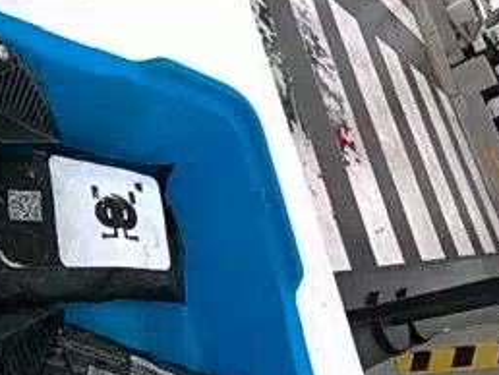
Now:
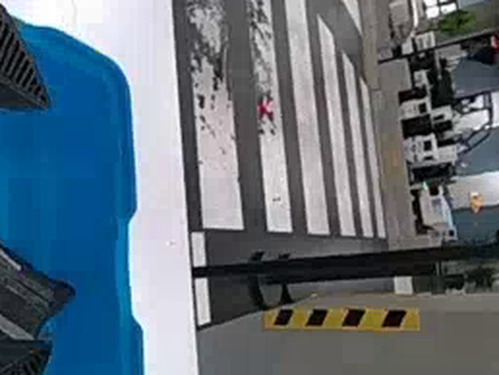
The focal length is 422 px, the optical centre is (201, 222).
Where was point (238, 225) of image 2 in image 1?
[345, 266]
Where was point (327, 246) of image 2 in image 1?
[446, 271]
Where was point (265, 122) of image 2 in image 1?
[348, 153]
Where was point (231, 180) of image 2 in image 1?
[327, 220]
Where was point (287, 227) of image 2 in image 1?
[397, 258]
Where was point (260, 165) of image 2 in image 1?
[352, 198]
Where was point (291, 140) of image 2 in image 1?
[379, 165]
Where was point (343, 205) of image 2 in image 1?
[453, 223]
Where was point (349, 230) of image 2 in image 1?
[466, 249]
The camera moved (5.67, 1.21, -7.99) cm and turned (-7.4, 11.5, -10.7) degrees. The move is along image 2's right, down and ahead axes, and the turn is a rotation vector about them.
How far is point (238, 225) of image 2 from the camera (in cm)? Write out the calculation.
Match in image 1: (345, 266)
Lens distortion: small
Corrected for the turn = (345, 266) rotated by (7.4, -11.5, 10.7) degrees = (250, 228)
Disparity in x = 250 - 238 = 12 px
Pixels from centre = 250 - 201 = 49 px
Depth = (focal length * move right - pixels from centre * move ahead) / disparity = (422 * 5.67 - 49 * (-7.99)) / 12 = (2392.74 - (-391.51)) / 12 = 2784.25 / 12 = 232.0 cm
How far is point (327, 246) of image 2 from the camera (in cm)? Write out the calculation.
Match in image 1: (446, 271)
Lens distortion: small
Corrected for the turn = (446, 271) rotated by (7.4, -11.5, 10.7) degrees = (335, 247)
Disparity in x = 335 - 327 = 8 px, too small to triangulate
Depth by eye: about 354.7 cm
